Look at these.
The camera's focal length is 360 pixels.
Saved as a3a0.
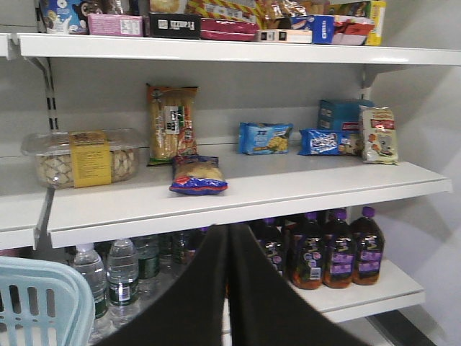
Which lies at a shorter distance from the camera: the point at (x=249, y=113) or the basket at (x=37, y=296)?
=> the basket at (x=37, y=296)
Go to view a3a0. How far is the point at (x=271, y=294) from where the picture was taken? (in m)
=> 0.076 m
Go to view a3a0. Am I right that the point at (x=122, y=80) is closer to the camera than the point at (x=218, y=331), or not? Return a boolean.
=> false
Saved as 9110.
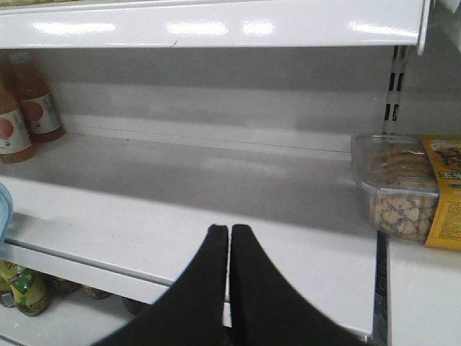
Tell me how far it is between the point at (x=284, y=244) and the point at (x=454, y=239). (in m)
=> 0.193 m
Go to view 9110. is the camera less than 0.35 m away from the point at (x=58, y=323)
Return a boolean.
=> false
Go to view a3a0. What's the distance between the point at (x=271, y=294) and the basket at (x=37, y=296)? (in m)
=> 0.364 m
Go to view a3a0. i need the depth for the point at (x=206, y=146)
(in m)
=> 1.030 m
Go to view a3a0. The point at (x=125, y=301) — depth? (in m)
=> 0.758 m
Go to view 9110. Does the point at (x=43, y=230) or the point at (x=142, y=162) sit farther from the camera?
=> the point at (x=142, y=162)
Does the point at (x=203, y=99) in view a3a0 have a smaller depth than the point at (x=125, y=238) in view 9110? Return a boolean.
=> false
